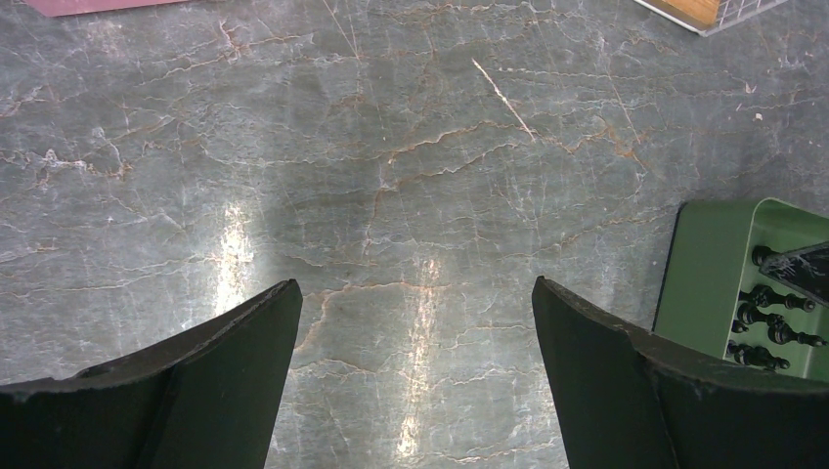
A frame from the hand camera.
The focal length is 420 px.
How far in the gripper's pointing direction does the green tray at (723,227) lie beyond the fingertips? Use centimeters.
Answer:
10.8
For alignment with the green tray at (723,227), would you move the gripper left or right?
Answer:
right
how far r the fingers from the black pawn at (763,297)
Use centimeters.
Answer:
35.0
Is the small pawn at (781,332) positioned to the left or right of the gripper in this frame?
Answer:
right
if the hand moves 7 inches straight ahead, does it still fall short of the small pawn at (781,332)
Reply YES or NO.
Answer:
NO
